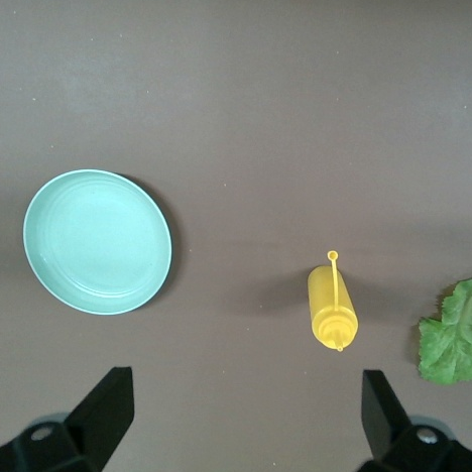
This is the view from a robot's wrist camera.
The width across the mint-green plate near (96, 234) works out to 19.7 cm.
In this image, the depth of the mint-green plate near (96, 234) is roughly 53.0 cm.
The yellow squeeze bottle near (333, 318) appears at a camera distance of 39.1 cm.
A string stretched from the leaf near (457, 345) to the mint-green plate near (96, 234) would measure 52.4 cm.
